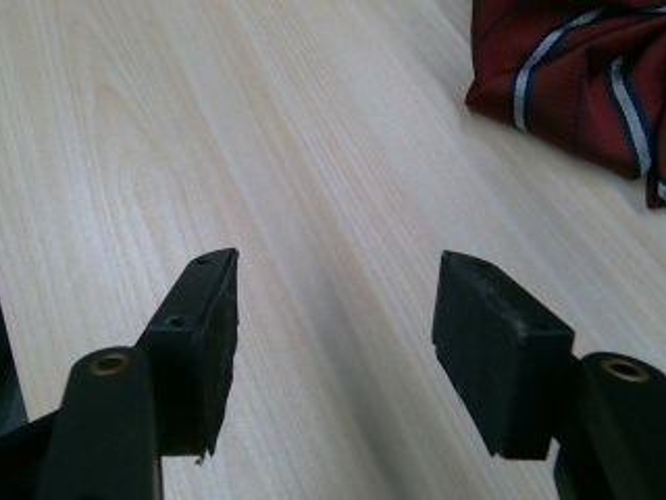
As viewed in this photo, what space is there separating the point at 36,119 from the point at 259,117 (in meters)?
0.10

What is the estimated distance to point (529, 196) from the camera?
0.17m

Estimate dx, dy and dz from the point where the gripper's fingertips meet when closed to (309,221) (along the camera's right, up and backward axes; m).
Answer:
(-0.008, 0.017, -0.060)

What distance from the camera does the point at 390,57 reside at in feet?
0.62

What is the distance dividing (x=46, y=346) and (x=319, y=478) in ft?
0.37

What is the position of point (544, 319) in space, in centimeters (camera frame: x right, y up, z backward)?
(3.3, -1.1, -7.4)

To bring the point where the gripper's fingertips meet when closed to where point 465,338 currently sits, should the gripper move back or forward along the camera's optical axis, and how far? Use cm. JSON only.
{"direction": "back", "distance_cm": 2.3}

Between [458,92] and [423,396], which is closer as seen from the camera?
[423,396]

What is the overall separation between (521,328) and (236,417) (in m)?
0.11

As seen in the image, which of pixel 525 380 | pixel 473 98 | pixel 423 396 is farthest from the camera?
pixel 473 98

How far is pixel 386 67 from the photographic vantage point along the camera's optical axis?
0.620 ft

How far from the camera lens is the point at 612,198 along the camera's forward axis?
6.69 inches

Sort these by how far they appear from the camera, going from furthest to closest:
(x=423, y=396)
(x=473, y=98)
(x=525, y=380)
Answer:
1. (x=473, y=98)
2. (x=423, y=396)
3. (x=525, y=380)

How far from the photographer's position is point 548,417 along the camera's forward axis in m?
0.07

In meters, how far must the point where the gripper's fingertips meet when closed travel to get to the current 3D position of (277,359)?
0.06

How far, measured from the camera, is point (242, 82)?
7.51 inches

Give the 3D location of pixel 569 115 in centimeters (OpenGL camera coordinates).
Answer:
(8.0, 4.6, -16.2)

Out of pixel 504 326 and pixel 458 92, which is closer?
pixel 504 326

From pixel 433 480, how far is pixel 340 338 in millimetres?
53

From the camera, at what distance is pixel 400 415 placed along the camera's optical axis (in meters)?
0.15

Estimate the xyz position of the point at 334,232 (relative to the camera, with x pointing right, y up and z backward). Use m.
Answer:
(0.000, 0.007, -0.171)

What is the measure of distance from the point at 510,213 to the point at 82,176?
0.17 metres

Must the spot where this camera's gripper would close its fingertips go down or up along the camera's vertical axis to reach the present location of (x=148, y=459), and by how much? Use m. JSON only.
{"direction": "down", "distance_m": 0.017}

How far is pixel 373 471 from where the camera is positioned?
148 mm

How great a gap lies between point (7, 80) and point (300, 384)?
0.19m

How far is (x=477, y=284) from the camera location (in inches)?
3.42

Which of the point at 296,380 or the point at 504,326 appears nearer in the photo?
the point at 504,326
